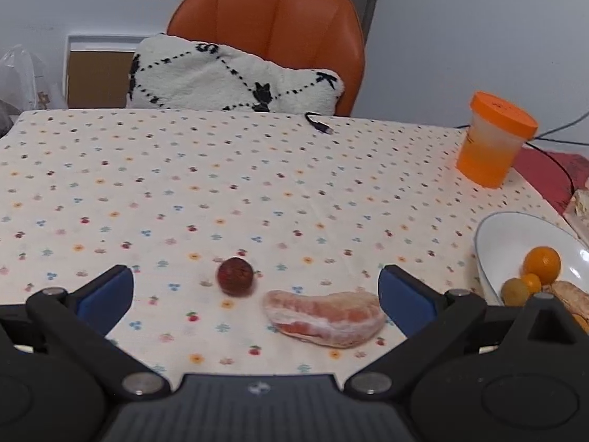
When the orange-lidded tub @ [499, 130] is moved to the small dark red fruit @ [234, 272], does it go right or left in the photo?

Left.

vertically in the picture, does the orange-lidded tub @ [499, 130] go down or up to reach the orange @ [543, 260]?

Down.

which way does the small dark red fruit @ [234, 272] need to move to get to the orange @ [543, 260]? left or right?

Right.

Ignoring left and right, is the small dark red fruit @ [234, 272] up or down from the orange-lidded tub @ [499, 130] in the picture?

Down.

